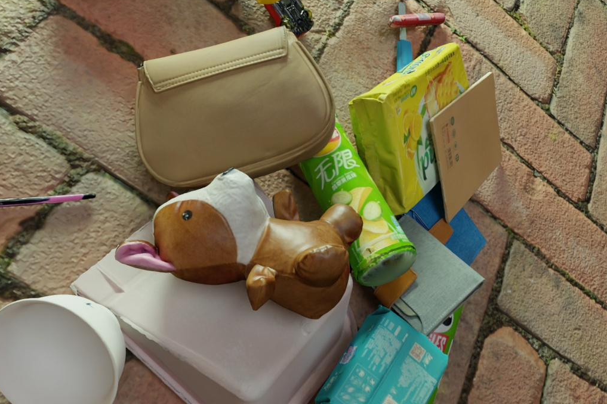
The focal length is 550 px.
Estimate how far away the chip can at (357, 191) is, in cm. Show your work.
Opposite edges: (319, 151), (396, 279)
Actual span across the view ~ 16.9 cm
Apparent span = sqrt((396 - 319)**2 + (279 - 151)**2) = 149 px
Distance = focal length * actual span / apparent span = 550 * 16.9 / 149 = 62.4 cm
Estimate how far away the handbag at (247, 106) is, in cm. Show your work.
Opposite edges: (136, 139), (330, 88)
Actual span across the view ~ 21.3 cm
Apparent span = sqrt((330 - 136)**2 + (139 - 88)**2) = 201 px
Distance = focal length * actual span / apparent span = 550 * 21.3 / 201 = 58.3 cm
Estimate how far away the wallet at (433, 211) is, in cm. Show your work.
Opposite edges: (421, 199), (482, 248)
Actual span across the view ~ 10.8 cm
Apparent span = sqrt((482 - 421)**2 + (248 - 199)**2) = 78 px
Distance = focal length * actual span / apparent span = 550 * 10.8 / 78 = 76.2 cm
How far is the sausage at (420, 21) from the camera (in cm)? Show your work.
Opposite edges: (388, 22), (445, 17)
Actual span across the view ~ 8.8 cm
Apparent span = sqrt((445 - 388)**2 + (22 - 17)**2) = 57 px
Distance = focal length * actual span / apparent span = 550 * 8.8 / 57 = 84.9 cm
